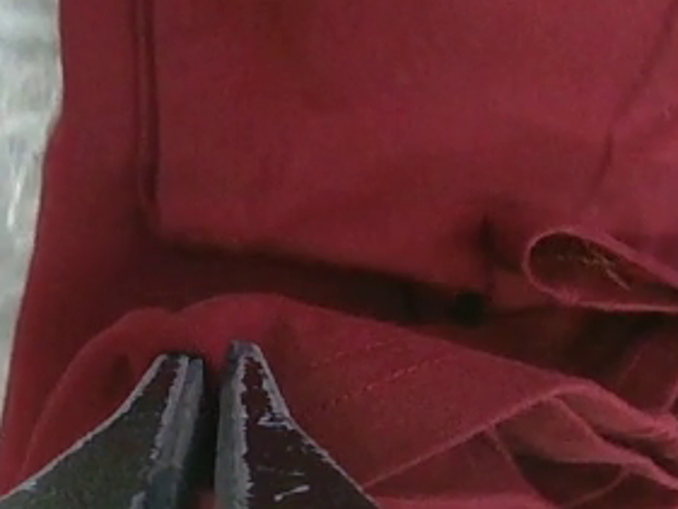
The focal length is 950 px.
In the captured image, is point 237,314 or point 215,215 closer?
point 237,314

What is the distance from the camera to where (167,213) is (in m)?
0.186

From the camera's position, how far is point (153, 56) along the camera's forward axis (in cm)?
18.0

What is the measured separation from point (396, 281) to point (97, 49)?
0.085 metres

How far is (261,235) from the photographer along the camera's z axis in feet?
0.646

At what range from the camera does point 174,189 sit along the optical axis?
18.6 centimetres

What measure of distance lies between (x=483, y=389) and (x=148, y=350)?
59 millimetres

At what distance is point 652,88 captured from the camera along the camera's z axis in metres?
0.243

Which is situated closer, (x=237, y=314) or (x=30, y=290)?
(x=237, y=314)

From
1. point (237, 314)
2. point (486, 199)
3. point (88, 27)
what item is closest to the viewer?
point (237, 314)

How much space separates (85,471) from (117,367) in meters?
0.070

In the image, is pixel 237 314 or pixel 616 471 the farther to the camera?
pixel 616 471

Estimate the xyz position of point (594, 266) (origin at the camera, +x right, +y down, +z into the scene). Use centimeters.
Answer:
(5.6, 0.3, 21.5)

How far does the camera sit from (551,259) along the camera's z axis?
21.7 centimetres

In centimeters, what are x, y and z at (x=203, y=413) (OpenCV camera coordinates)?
(-1.7, 2.0, 11.7)

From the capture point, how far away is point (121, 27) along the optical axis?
0.582ft

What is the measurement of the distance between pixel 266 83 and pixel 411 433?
0.078 metres

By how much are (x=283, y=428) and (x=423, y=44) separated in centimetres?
12.8

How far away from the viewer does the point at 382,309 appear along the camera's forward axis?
21.9cm

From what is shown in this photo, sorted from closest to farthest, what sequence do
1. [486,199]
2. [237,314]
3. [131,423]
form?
1. [131,423]
2. [237,314]
3. [486,199]

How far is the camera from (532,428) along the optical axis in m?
0.184

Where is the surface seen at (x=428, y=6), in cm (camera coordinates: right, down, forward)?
(1.9, -5.5, 21.0)

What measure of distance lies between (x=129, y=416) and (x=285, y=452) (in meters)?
0.021
